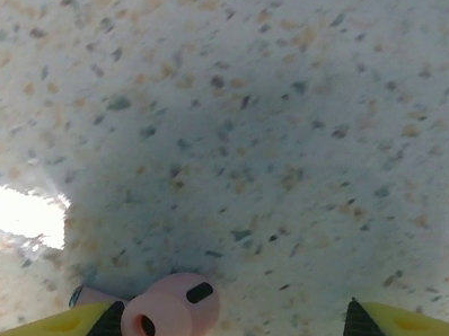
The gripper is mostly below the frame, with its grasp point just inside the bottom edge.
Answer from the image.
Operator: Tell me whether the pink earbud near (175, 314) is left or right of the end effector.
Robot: Confirmed: left.
